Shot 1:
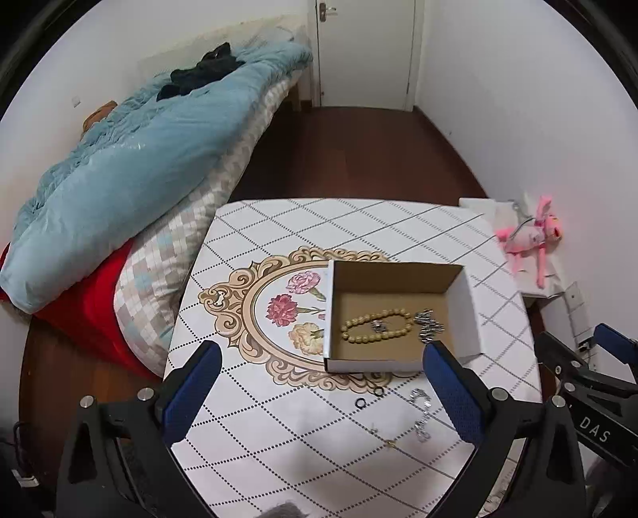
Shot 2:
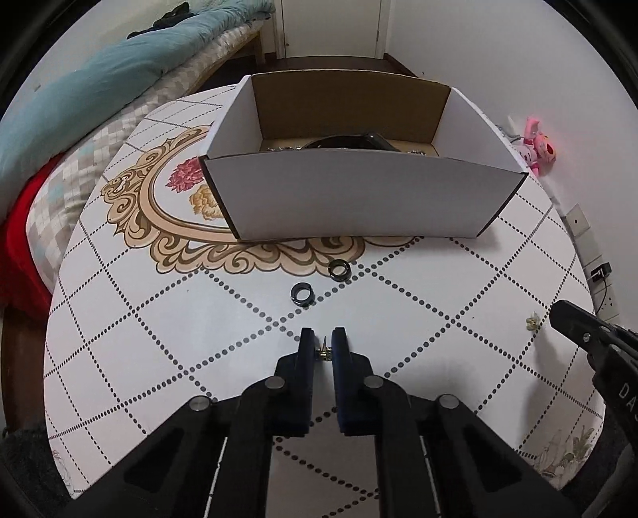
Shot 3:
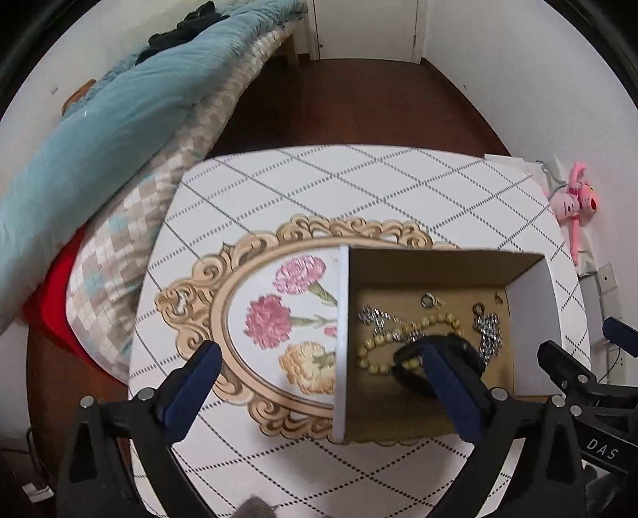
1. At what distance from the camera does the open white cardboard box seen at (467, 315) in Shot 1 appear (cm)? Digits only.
26.6
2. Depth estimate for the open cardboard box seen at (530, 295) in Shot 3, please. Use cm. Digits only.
16.0
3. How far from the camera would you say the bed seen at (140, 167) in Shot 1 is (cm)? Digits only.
33.1
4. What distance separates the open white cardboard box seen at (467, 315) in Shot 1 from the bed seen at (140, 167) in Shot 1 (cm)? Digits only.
57.7
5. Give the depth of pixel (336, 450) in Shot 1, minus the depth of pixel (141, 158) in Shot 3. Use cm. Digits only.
-5.2
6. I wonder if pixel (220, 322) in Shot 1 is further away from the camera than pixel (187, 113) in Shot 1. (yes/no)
no
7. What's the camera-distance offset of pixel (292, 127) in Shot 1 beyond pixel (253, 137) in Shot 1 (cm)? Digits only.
93.0
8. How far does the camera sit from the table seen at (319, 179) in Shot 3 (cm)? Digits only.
27.6
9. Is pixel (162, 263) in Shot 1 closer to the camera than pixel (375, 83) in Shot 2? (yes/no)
no
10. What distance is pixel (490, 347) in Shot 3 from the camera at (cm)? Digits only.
18.1
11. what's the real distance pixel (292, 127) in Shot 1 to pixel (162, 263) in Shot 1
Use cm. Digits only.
165.0
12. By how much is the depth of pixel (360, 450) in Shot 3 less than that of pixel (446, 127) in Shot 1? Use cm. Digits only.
120.4
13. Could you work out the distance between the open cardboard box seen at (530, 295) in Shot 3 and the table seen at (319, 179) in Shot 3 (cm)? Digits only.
25.9
